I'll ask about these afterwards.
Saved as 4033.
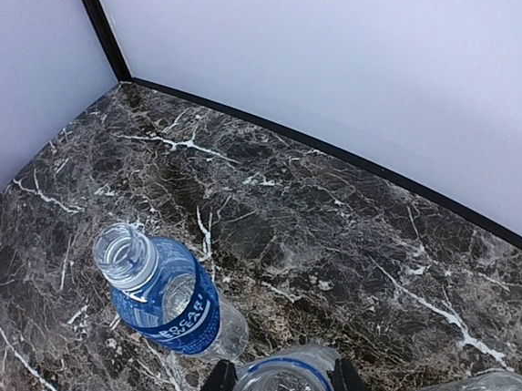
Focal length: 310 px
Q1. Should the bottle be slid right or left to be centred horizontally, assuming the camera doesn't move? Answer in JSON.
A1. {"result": "right"}

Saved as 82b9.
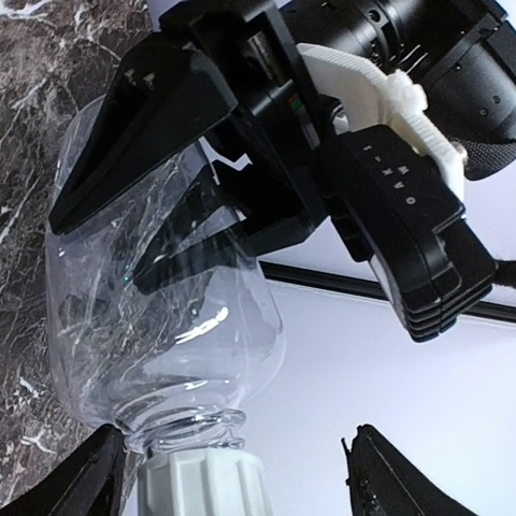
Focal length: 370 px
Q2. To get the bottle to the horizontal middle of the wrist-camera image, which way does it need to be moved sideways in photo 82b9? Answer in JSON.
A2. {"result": "right"}

